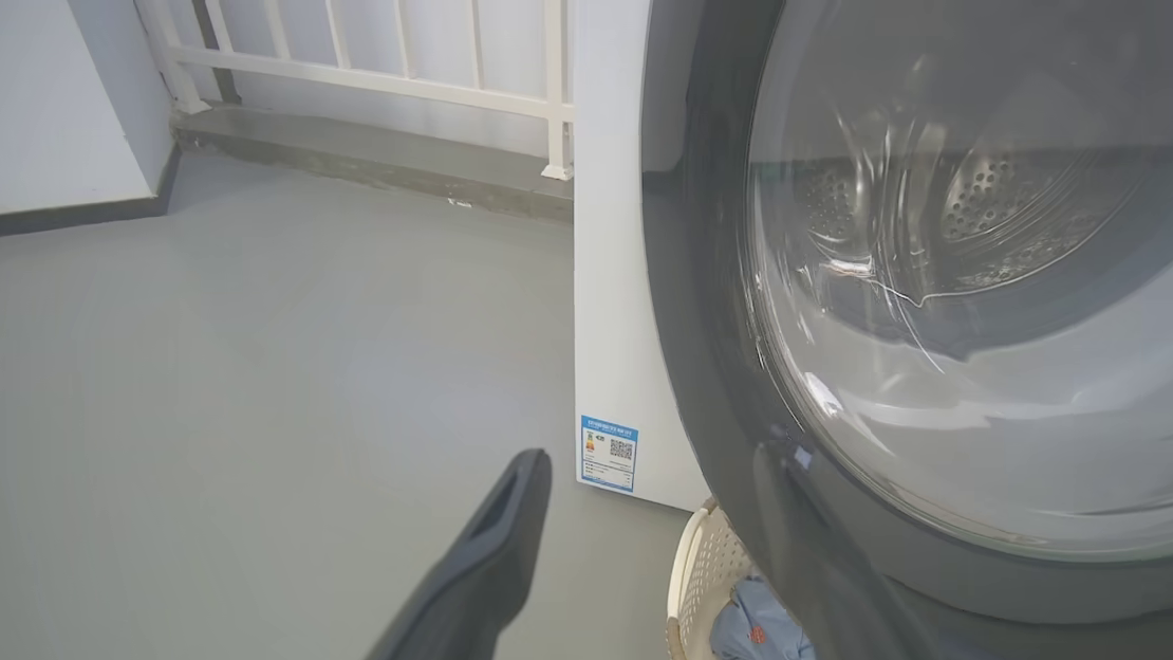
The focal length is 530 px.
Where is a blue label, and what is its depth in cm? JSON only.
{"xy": [610, 452], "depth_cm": 60.3}
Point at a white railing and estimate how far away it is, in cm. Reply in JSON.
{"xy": [361, 78], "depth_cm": 118.4}
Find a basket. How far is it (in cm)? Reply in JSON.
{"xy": [685, 561], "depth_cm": 43.2}
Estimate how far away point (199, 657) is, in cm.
47.2
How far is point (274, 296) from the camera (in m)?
0.90
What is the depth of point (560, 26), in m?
1.01
